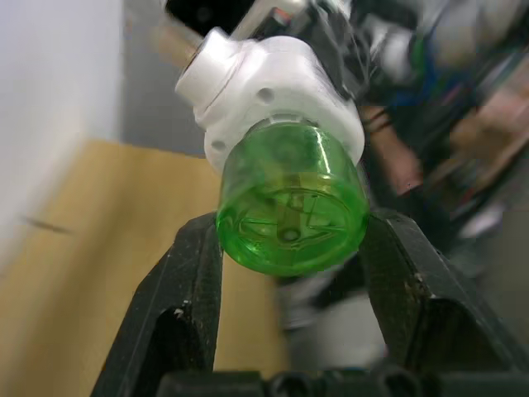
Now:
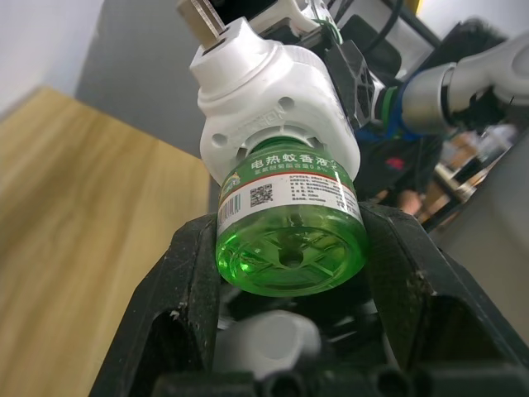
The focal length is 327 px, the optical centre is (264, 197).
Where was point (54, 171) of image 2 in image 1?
[113, 210]
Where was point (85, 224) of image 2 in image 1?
[149, 252]
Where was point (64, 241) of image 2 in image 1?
[133, 271]
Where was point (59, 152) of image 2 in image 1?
[114, 192]
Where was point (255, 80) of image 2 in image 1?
moved
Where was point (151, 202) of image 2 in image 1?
hidden
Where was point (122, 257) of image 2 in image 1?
hidden
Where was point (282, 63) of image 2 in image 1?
moved
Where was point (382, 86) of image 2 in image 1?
[407, 36]
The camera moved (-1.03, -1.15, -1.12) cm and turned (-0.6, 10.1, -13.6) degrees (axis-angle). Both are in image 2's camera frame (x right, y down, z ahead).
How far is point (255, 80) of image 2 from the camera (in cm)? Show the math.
In image 1: it moved, so can't triangulate
Estimated depth: about 10.0 cm
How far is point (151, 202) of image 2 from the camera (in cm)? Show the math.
In image 1: hidden, so can't triangulate
Estimated depth: about 47.6 cm
